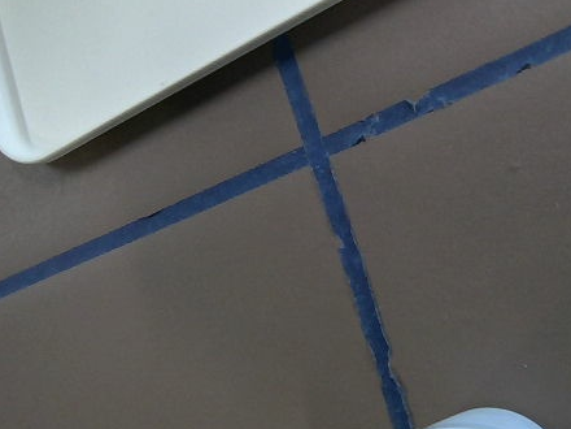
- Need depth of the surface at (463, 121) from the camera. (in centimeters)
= 25.4
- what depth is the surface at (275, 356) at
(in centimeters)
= 28.0
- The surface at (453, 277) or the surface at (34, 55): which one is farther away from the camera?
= surface at (34, 55)
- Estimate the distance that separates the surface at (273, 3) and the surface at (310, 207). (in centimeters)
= 10.2
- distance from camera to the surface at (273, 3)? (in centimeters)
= 29.5
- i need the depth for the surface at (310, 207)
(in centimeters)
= 28.0
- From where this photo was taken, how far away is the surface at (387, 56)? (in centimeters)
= 27.1
